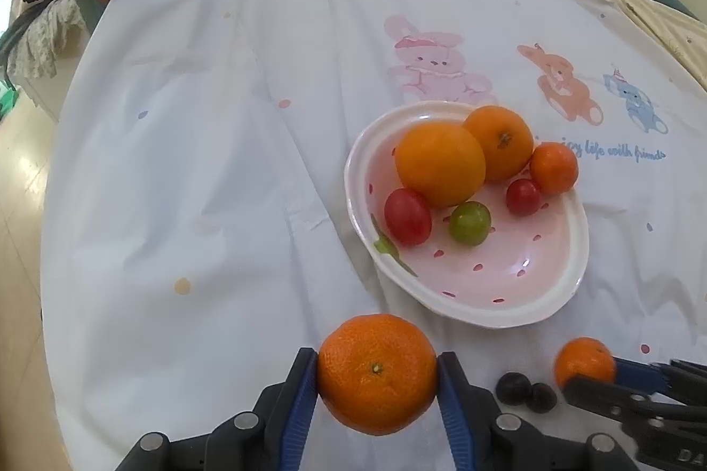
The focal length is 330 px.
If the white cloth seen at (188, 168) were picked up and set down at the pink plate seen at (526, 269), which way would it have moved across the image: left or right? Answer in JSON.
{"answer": "right"}
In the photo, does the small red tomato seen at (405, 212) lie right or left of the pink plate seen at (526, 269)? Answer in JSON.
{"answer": "left"}
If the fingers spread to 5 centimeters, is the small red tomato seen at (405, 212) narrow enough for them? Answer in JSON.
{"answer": true}
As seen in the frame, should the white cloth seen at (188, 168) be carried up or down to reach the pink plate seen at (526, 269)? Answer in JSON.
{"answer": "down"}
